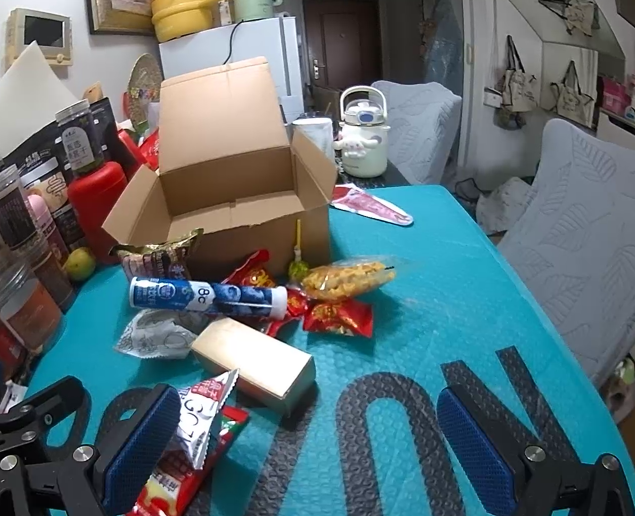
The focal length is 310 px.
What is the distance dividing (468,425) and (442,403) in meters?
0.021

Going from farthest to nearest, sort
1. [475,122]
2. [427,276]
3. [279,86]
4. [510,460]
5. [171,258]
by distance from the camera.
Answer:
[475,122] → [279,86] → [427,276] → [171,258] → [510,460]

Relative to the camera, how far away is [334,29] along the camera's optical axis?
3.094 meters

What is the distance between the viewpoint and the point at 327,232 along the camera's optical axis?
358 millimetres

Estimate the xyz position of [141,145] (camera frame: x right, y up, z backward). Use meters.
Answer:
(-0.417, 0.283, -0.632)

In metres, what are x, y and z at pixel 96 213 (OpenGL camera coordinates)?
(-0.328, 0.077, -0.380)

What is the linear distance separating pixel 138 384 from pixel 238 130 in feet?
1.428

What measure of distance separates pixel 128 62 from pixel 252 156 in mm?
803

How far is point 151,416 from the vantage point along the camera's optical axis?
0.079 meters

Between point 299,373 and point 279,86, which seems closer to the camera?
point 299,373

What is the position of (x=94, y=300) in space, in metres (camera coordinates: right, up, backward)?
(-0.325, -0.052, -0.367)

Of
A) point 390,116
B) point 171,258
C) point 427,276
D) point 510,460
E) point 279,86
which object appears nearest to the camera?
point 510,460

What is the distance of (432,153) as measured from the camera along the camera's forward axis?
64.0 cm

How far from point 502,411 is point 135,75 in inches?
36.61

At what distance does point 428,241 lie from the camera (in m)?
0.412

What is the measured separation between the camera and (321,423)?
22.0cm

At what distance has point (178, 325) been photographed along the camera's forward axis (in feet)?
0.831

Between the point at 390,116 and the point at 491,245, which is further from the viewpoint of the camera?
the point at 390,116

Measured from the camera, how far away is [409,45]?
266.4 centimetres

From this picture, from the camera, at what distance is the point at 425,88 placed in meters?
0.748

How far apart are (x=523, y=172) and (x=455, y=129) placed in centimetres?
172.4

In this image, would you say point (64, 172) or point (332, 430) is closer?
point (332, 430)

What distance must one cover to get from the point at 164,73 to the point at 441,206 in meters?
1.085
